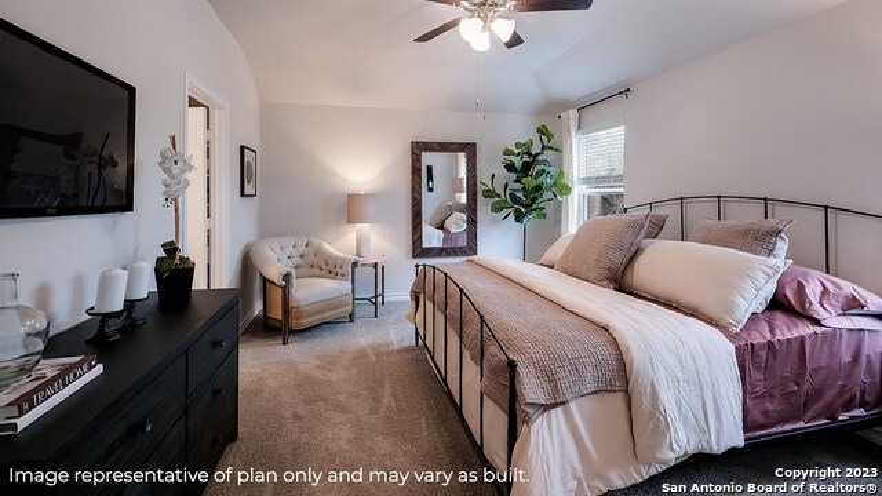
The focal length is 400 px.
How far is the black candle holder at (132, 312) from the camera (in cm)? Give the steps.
Edge pixels: (126, 298), (126, 331)
Actual size ~ 11.9 cm
Size in pixels = 331 - 298 = 33 px
Distance = focal length * actual size / size in pixels = 400 * 11.9 / 33 = 144.2 cm
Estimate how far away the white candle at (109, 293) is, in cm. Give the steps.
Edge pixels: (115, 268), (107, 313)
Actual size ~ 16.1 cm
Size in pixels = sqrt((115 - 107)**2 + (313 - 268)**2) = 46 px
Distance = focal length * actual size / size in pixels = 400 * 16.1 / 46 = 140.0 cm
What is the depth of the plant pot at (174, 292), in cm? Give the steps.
Edge pixels: (174, 268), (174, 311)
Actual size ~ 19.0 cm
Size in pixels = 311 - 268 = 43 px
Distance = focal length * actual size / size in pixels = 400 * 19.0 / 43 = 176.7 cm
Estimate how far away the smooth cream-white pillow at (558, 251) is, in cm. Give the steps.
Edge pixels: (573, 232), (549, 267)
Actual size ~ 35.2 cm
Size in pixels = sqrt((573 - 549)**2 + (267 - 232)**2) = 42 px
Distance = focal length * actual size / size in pixels = 400 * 35.2 / 42 = 335.2 cm
